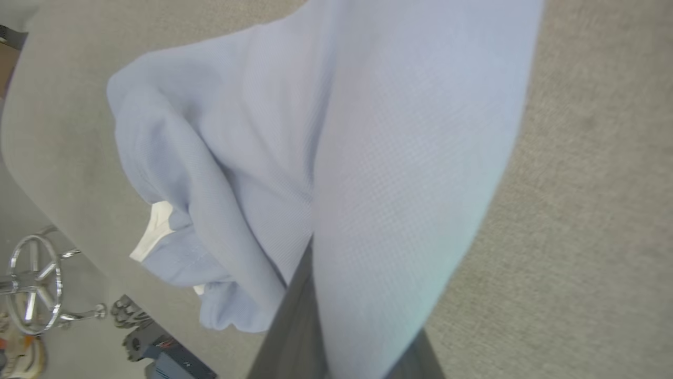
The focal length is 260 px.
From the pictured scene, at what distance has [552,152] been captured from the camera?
13.0 centimetres

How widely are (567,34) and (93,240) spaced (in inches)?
15.79

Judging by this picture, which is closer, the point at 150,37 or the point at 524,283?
the point at 524,283

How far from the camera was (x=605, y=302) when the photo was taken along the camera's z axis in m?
0.12

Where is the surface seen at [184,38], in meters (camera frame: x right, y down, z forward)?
(-0.126, -0.125, 0.212)

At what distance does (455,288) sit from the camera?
0.14 meters

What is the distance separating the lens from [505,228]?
0.13 metres

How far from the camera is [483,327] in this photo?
0.13m

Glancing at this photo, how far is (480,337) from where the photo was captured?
13.3 centimetres

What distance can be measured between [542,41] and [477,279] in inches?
5.24

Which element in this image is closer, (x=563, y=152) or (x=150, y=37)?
(x=563, y=152)

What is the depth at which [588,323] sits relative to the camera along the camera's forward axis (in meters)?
0.12

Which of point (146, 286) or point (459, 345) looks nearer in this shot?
point (459, 345)

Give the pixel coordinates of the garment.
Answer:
(367,158)

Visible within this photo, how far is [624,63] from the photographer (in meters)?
0.12

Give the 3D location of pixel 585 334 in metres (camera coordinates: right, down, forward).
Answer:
(0.120, 0.070, 0.119)

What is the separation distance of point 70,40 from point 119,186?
8.10 inches

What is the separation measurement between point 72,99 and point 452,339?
16.06 inches
